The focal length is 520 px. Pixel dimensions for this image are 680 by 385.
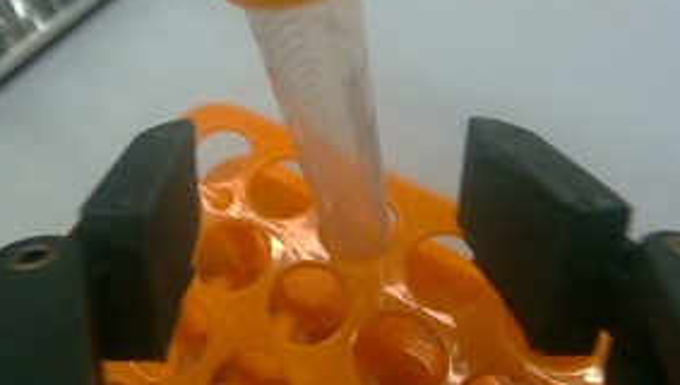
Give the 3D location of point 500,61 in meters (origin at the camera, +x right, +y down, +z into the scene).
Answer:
(0.064, -0.053, 0.215)

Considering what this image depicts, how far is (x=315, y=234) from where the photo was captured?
0.13m

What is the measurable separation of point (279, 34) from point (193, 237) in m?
0.04

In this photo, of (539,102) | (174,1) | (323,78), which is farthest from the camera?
(174,1)

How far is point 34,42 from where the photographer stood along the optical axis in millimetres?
233

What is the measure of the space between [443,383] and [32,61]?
24.0 centimetres

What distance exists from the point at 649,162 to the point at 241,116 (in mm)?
138

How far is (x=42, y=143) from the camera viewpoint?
0.696ft

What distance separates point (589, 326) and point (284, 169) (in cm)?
8.1

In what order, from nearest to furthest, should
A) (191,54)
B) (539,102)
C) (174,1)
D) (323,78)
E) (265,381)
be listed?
1. (323,78)
2. (265,381)
3. (539,102)
4. (191,54)
5. (174,1)

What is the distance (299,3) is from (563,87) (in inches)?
6.71

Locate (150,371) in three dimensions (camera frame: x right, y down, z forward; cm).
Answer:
(-4.2, 3.9, 11.3)

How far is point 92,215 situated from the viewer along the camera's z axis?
0.218ft

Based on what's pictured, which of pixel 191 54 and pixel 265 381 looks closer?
pixel 265 381

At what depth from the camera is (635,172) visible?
183mm

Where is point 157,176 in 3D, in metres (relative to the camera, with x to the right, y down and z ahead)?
(-0.027, -0.002, 0.076)

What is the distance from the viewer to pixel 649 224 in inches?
6.78

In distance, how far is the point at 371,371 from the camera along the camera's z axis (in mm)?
112

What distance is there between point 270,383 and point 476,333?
4.4cm

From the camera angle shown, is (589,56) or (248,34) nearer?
(589,56)

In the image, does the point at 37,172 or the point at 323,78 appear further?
the point at 37,172

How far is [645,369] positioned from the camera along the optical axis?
70 mm

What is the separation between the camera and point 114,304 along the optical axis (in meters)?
0.07
